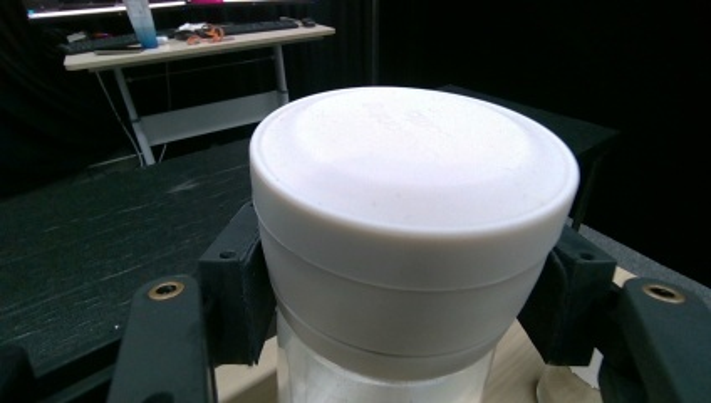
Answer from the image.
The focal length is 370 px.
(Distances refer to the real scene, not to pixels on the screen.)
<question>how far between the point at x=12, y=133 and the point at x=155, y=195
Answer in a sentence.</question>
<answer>A straight line from the point at x=12, y=133 to the point at x=155, y=195 would be 1.90 m long.</answer>
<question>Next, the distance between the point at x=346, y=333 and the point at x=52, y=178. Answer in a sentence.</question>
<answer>The point at x=52, y=178 lies at a distance from the point at x=346, y=333 of about 2.21 m.</answer>
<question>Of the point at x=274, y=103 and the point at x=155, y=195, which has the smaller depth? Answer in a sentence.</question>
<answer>Comparing the point at x=274, y=103 and the point at x=155, y=195, the smaller distance from the camera belongs to the point at x=155, y=195.</answer>
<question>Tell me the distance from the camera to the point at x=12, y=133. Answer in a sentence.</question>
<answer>The point at x=12, y=133 has a depth from the camera of 1.56 m.</answer>
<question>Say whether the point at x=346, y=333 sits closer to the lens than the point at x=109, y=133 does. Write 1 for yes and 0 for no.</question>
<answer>1</answer>
